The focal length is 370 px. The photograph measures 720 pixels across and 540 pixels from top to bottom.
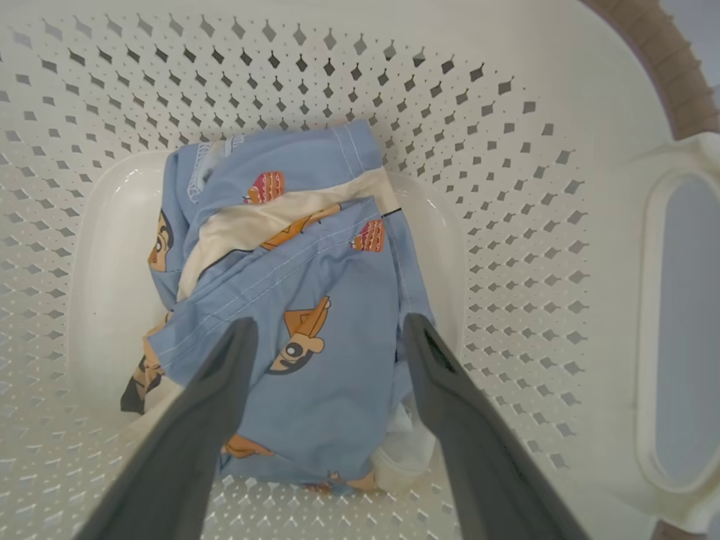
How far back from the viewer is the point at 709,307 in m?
0.262

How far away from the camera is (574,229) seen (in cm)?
15.0

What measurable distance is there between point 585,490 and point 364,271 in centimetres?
13.5

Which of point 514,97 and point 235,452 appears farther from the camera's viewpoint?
point 235,452

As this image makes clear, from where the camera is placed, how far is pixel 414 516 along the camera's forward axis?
175 mm

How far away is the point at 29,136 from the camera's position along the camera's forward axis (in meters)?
0.166

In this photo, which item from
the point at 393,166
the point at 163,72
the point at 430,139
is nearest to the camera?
the point at 163,72

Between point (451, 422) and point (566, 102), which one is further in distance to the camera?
point (566, 102)

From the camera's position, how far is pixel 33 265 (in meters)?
0.190

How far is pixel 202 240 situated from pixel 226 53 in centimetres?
9.0

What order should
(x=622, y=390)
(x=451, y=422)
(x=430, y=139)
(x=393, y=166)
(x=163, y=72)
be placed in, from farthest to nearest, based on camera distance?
(x=393, y=166) > (x=430, y=139) > (x=163, y=72) > (x=622, y=390) > (x=451, y=422)

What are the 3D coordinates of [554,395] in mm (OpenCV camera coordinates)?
(82, 53, 157)

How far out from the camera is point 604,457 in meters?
0.129

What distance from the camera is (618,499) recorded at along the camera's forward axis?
4.72 inches

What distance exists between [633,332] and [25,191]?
0.281 m

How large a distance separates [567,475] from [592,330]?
0.184ft

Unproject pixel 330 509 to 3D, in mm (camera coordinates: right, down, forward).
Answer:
(-14, 118, 180)

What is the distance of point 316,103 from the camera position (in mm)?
183

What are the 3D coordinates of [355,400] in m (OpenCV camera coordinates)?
(-0.002, 0.068, 0.192)

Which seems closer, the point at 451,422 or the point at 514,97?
the point at 451,422

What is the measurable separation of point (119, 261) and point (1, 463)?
122 mm

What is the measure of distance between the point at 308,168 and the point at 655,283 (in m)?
0.153

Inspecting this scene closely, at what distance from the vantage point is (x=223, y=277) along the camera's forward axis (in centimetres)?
18.6
